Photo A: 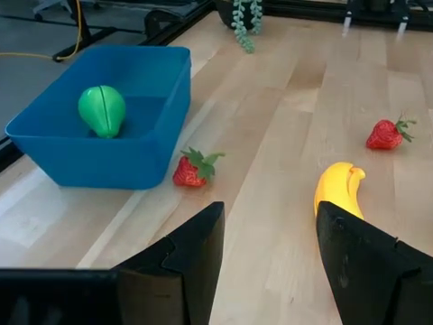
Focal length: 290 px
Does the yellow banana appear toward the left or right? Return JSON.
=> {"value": "right"}
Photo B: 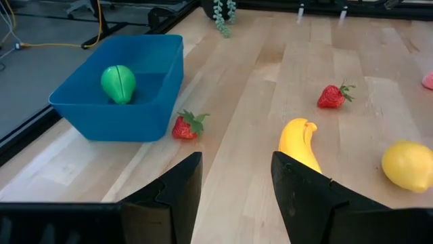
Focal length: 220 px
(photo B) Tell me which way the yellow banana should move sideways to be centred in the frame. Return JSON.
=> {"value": "left"}
